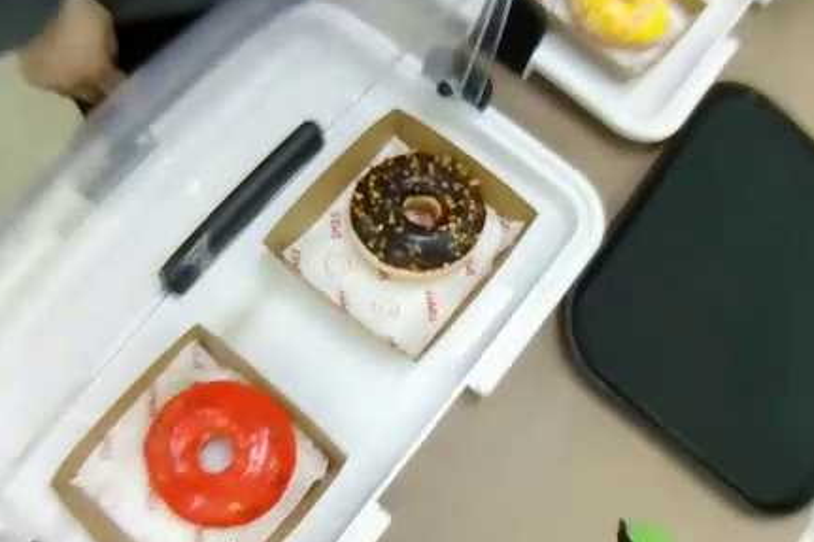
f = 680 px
Suppose the black tray located at x=733, y=306 gets the label 'smaller item' and the brown donut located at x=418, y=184 gets 'larger item'. Is that labeling mistaken?
(A) yes
(B) no

(A)

In a smallest-to-largest lineup, would putting the brown donut after the black tray located at x=733, y=306 be a mistake?
(A) yes
(B) no

(A)

When adding a border on one side to centre the small brown cardboard tray located at x=620, y=61, which side is left without a border, left or right?
(A) left
(B) right

(A)

Which side of the photo is the small brown cardboard tray located at x=620, y=61 on, right or left?
(A) right
(B) left

(A)

